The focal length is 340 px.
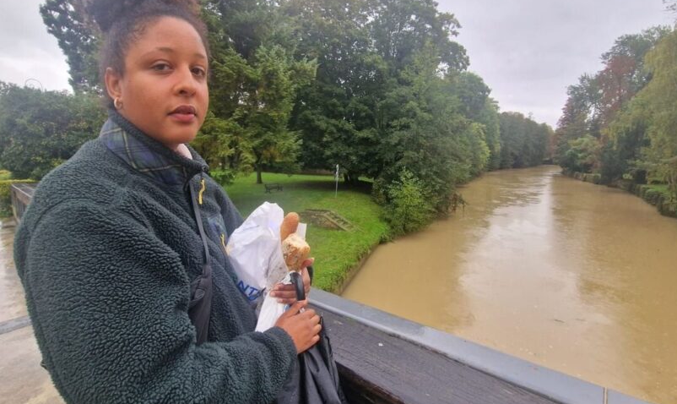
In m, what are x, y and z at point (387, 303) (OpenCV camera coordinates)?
(1.08, 2.26, 7.59)

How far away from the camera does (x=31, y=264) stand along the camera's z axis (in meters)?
0.59

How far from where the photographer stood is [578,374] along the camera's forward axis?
524 cm

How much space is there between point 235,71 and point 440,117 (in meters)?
8.90

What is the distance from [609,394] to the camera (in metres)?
0.97

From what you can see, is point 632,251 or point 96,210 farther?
point 632,251

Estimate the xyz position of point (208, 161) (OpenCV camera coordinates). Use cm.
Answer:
(-340, -106, 900)

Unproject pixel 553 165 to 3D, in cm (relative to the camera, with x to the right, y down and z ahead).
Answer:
(4279, -731, 6754)

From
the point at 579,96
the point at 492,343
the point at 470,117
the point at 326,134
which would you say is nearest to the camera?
the point at 492,343

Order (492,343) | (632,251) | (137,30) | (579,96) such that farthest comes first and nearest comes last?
(579,96) → (632,251) → (492,343) → (137,30)

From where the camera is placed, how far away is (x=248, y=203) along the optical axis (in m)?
11.8

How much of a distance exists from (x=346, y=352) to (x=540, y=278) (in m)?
9.39

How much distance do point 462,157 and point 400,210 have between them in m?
4.75

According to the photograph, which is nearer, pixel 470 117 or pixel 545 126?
pixel 470 117

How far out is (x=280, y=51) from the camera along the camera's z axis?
917 cm

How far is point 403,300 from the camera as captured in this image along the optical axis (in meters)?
7.76

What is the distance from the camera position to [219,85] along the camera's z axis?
339 inches

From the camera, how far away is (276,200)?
12.6m

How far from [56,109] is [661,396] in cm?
1594

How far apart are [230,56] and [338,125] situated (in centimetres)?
712

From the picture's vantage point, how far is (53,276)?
57 cm

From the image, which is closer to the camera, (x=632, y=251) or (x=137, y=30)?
(x=137, y=30)

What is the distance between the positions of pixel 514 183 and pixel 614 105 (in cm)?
1059
